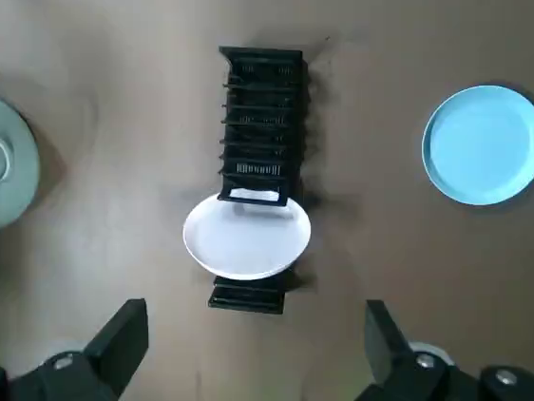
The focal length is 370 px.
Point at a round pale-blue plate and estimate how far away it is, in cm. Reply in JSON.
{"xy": [485, 137], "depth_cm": 57.8}
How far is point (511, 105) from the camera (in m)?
0.564
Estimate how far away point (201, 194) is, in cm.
63.9
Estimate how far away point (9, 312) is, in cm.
70.4
